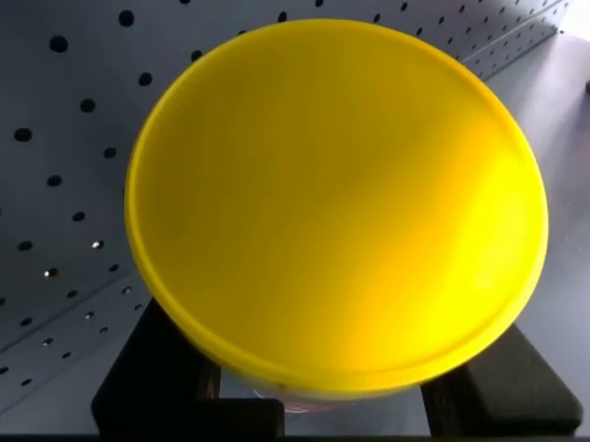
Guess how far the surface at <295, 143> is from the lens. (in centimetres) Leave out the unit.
6.9
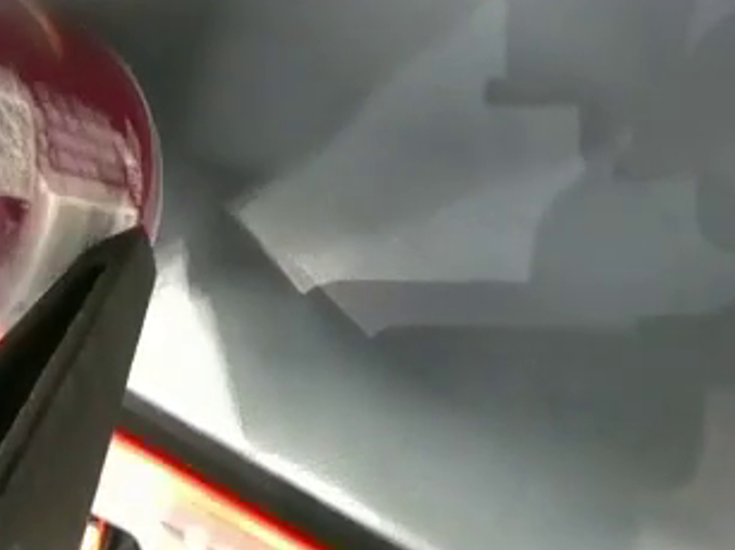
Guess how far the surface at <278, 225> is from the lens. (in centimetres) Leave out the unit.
14.6
